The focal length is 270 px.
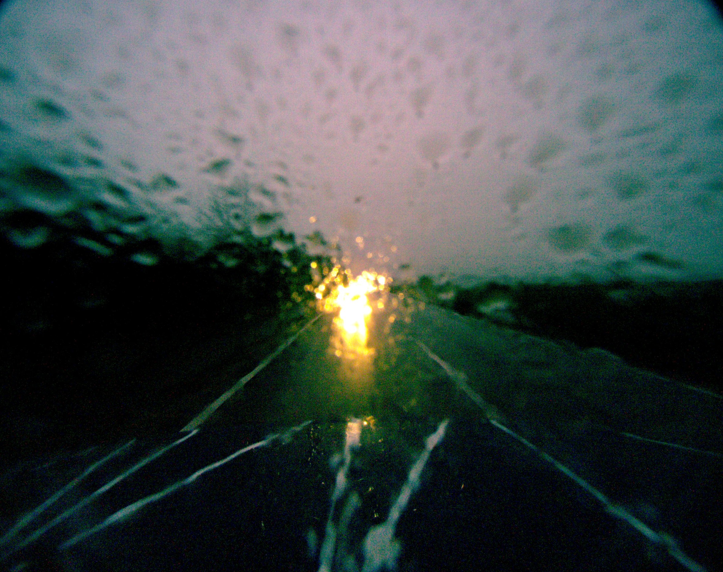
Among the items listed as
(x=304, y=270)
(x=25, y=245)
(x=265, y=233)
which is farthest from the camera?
(x=304, y=270)

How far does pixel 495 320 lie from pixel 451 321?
2176 millimetres

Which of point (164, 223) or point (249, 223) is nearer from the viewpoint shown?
point (164, 223)

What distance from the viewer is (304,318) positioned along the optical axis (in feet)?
42.8

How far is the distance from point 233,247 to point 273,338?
10677mm

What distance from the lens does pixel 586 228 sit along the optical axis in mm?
2065

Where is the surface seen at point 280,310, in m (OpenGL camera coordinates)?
(-5.95, -1.75, -19.27)

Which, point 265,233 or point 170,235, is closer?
point 170,235

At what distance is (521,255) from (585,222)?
455mm

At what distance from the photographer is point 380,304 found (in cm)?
1886

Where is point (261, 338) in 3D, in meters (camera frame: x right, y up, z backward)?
(-3.51, -1.85, -9.22)

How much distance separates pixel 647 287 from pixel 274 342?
75062 mm

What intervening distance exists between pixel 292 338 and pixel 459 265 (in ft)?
22.1

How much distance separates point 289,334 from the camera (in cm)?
939

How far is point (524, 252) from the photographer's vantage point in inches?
95.1

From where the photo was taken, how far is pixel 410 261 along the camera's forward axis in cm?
261

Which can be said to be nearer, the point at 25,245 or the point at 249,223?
the point at 25,245

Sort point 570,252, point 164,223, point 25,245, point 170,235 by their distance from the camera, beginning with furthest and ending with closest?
1. point 170,235
2. point 164,223
3. point 25,245
4. point 570,252

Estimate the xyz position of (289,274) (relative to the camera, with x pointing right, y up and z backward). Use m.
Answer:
(-8.18, 1.25, -29.74)

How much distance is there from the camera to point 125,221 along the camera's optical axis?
8.86 metres

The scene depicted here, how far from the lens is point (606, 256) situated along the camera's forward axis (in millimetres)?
2043

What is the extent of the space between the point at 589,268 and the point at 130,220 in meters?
11.9

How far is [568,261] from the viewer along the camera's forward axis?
2229mm
